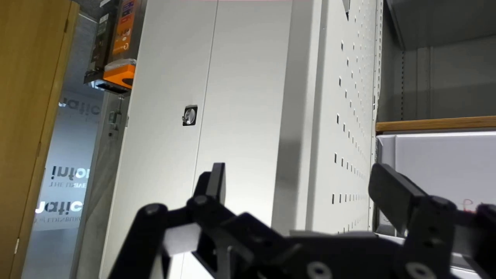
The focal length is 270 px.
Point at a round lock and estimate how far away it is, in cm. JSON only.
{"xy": [190, 115], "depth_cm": 120.9}
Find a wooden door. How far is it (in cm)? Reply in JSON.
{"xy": [29, 116], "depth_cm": 189.3}
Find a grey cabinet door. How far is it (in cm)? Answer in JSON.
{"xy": [304, 155], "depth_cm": 16.7}
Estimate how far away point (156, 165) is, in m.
1.291
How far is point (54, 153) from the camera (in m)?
2.108
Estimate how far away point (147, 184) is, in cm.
130.6
